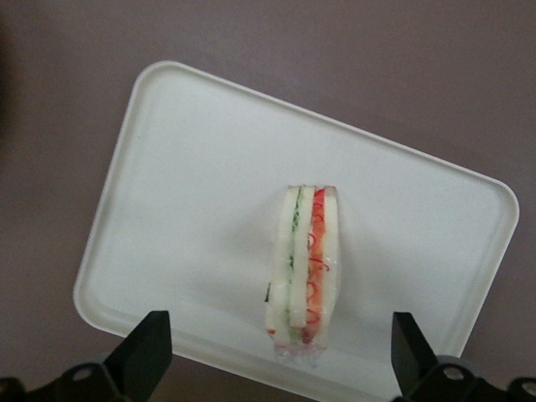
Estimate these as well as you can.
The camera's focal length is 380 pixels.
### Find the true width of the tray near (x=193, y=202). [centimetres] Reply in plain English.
In reality, the tray near (x=193, y=202) is 27.1 cm wide.

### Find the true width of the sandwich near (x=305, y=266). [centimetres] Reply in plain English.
In reality, the sandwich near (x=305, y=266) is 5.8 cm wide.

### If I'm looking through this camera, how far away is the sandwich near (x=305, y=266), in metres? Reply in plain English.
Relative to the camera, the sandwich near (x=305, y=266) sits at a depth of 0.315 m.

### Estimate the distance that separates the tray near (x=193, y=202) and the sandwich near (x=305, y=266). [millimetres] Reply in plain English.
The 3D distance between the tray near (x=193, y=202) and the sandwich near (x=305, y=266) comes to 129 mm.

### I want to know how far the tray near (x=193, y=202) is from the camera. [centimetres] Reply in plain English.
Along the camera's viewing axis, the tray near (x=193, y=202) is 36.1 cm out.

